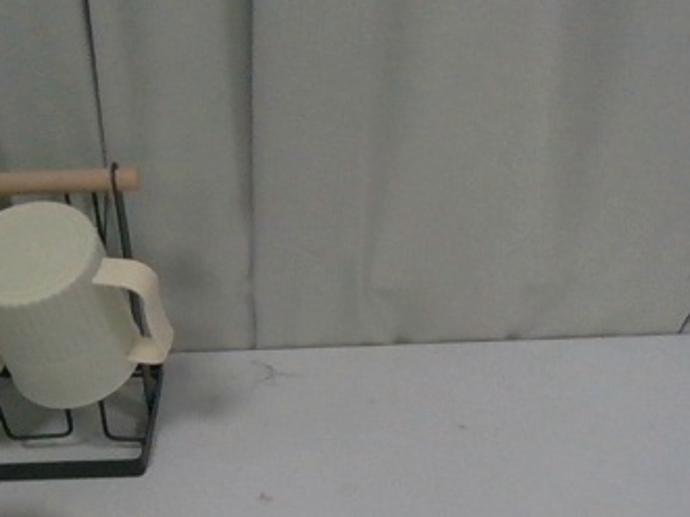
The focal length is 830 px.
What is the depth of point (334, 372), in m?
0.63
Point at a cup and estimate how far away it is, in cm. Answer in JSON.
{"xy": [46, 290], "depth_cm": 42.2}
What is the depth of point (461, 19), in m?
0.51
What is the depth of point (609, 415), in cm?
57.5
